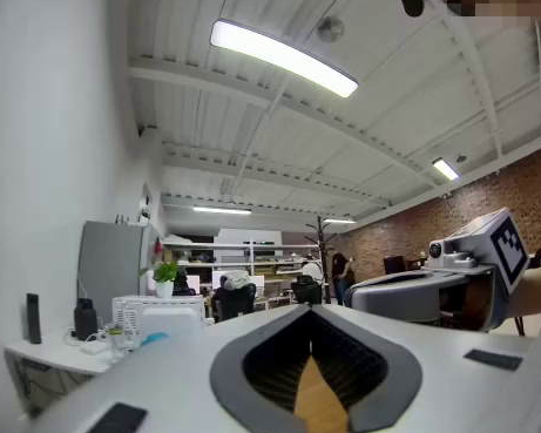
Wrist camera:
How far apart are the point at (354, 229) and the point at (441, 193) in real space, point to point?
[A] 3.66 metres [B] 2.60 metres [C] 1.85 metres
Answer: [B] 2.60 metres
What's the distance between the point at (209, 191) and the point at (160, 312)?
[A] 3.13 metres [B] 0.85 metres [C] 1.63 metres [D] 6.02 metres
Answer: [A] 3.13 metres
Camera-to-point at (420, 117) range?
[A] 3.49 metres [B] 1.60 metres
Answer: [B] 1.60 metres
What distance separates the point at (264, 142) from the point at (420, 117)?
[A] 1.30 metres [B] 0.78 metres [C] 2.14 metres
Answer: [C] 2.14 metres
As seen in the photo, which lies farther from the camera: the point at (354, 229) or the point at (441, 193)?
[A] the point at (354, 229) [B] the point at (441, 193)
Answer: [A] the point at (354, 229)
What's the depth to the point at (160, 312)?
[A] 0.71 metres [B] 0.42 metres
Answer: [A] 0.71 metres
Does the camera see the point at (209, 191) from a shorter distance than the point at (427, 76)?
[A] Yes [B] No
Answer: [B] No
